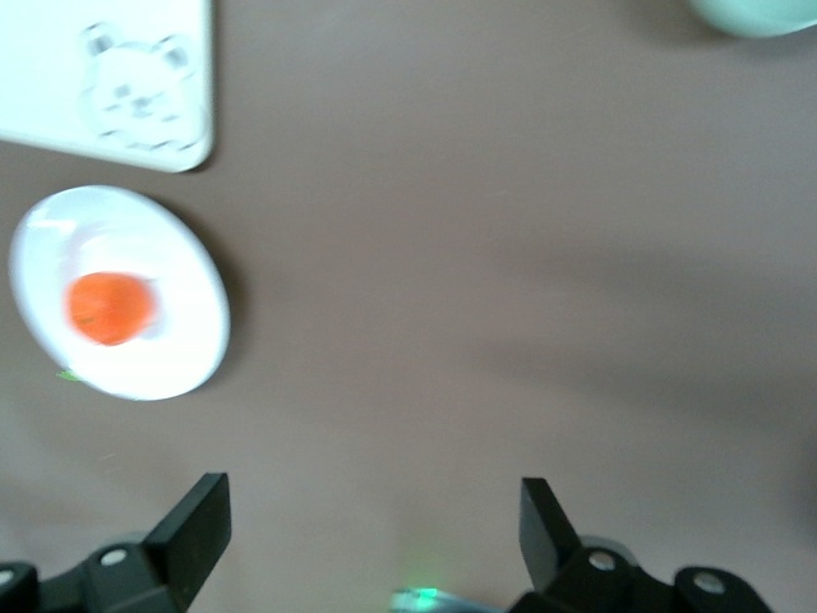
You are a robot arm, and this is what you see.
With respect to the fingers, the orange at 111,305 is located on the left.
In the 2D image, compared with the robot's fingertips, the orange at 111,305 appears higher.
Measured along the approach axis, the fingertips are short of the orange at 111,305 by 12.6 in.
